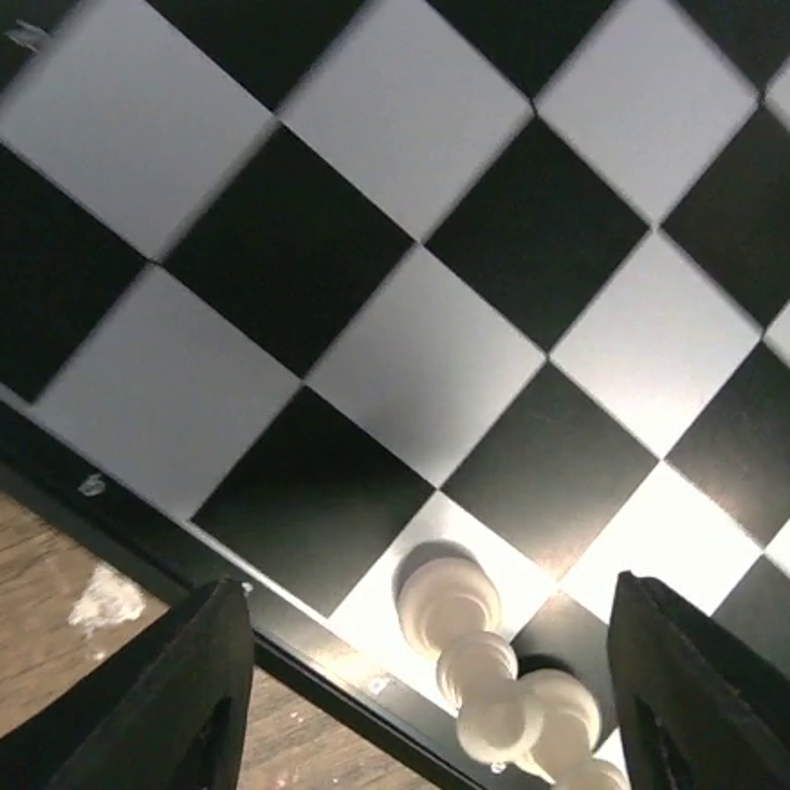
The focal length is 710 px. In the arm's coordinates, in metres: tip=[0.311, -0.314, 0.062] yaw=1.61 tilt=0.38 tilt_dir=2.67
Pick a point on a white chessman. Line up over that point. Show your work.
White chessman: at (534, 722)
Going straight down, the gripper lands at: (394, 532)
Gap right in the picture ≈ 0.014 m
Gap up in the picture ≈ -0.016 m
Picture right, in the arm's axes = (cos(yaw), sin(yaw)) = (cos(1.61), sin(1.61)) = (-0.039, 0.999)
Picture up, in the arm's axes = (-sin(yaw), cos(yaw)) = (-0.999, -0.039)
Move = gap right * picture right + gap up * picture up = 0.014 * (-0.039, 0.999) + (-0.016) * (-0.999, -0.039) = (0.015, 0.015) m
Target = tip + move = (0.311, -0.314) + (0.015, 0.015) = (0.326, -0.299) m
Length of the move = sqrt(0.015^2 + 0.015^2) = 0.021 m
Lined up to begin with (within 0.02 m)? 0.021 >= 0.02, so no
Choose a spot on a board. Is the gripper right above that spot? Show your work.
Board: at (321, 257)
Going straight down, the gripper lands at: (394, 532)
Gap right in the picture ≈ -0.012 m
Gap up in the picture ≈ 0.050 m
Picture right, in the arm's axes = (cos(yaw), sin(yaw)) = (cos(1.61), sin(1.61)) = (-0.039, 0.999)
Picture up, in the arm's axes = (-sin(yaw), cos(yaw)) = (-0.999, -0.039)
Move = gap right * picture right + gap up * picture up = -0.012 * (-0.039, 0.999) + 0.050 * (-0.999, -0.039) = (-0.049, -0.014) m
Target = tip + move = (0.311, -0.314) + (-0.049, -0.014) = (0.262, -0.328) m
Length of the move = sqrt((-0.049)^2 + (-0.014)^2) = 0.051 m
Lined up (within 0.02 m)? 0.051 >= 0.02, so no
